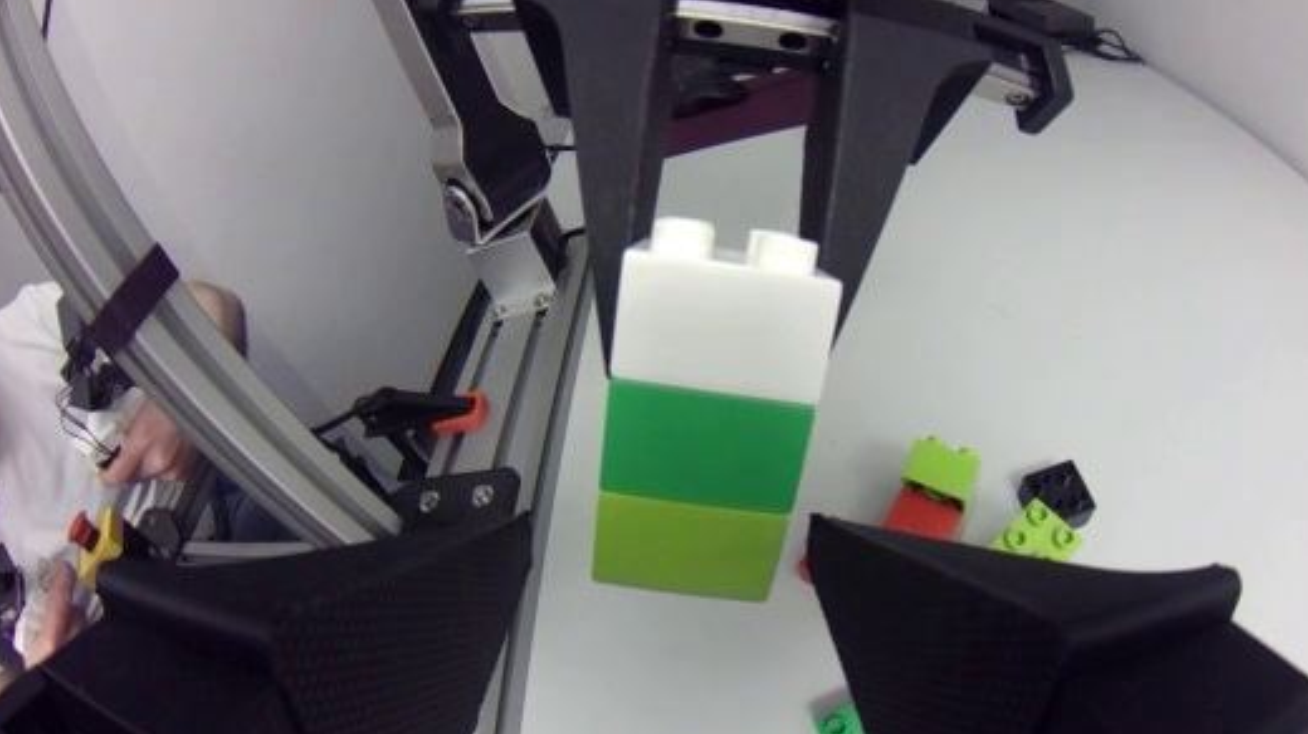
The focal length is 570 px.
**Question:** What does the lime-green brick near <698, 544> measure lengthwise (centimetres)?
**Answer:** I make the lime-green brick near <698, 544> about 3.1 cm.

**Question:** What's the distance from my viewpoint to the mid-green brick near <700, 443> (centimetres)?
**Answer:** Maybe 8.6 cm.

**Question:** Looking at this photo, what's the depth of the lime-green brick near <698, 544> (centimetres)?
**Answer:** 9.1 cm.

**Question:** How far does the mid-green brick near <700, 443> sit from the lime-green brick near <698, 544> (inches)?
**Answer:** Close to 0.7 in.

